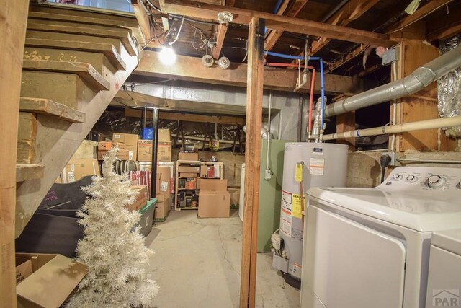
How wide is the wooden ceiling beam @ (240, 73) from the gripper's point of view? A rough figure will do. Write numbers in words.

twenty centimetres

